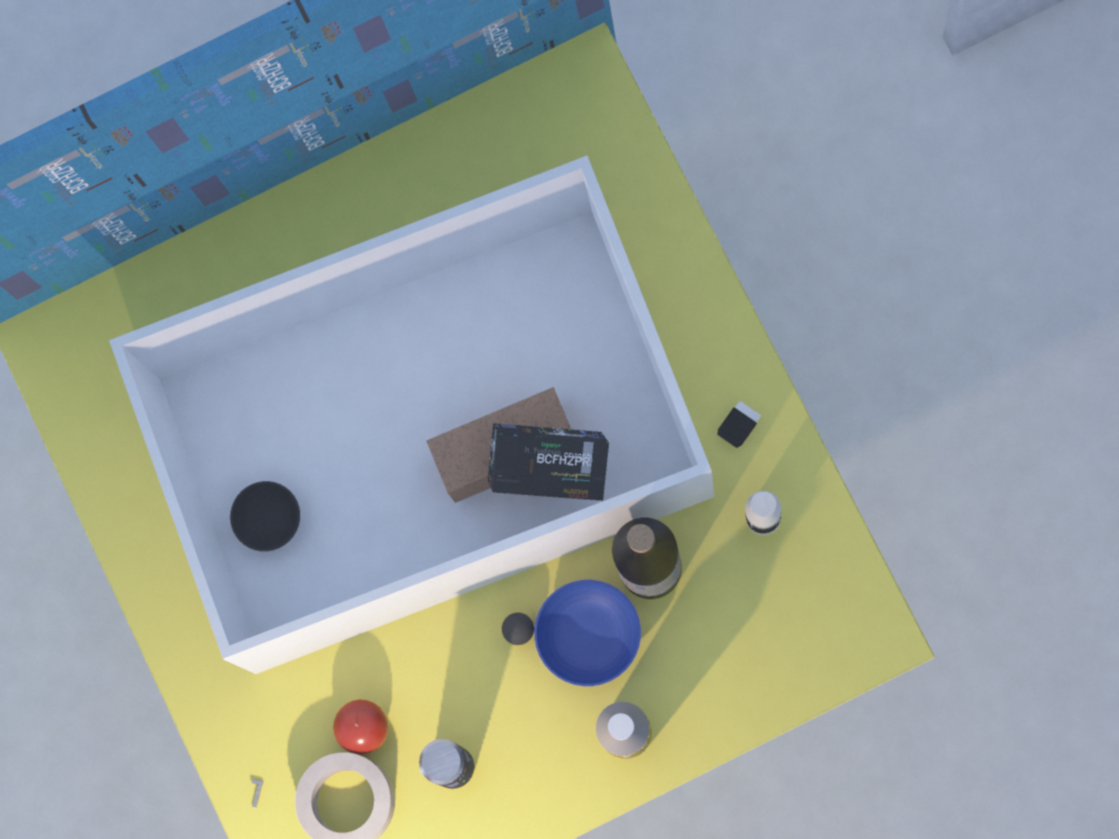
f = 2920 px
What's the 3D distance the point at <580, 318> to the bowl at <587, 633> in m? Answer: About 0.39 m
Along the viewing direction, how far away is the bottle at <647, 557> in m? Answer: About 3.32 m
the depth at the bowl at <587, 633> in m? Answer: About 3.54 m
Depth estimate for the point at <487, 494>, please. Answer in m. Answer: About 3.58 m
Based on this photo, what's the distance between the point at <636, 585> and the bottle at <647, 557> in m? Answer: About 0.11 m
